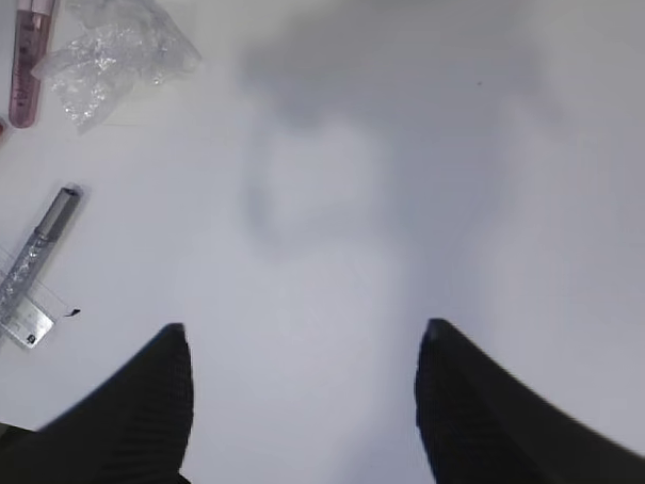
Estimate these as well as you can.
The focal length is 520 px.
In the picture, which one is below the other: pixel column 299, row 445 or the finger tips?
pixel column 299, row 445
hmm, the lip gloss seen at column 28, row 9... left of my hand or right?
left
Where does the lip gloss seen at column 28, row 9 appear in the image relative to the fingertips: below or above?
above
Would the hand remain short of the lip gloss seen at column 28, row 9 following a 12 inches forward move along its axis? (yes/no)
no
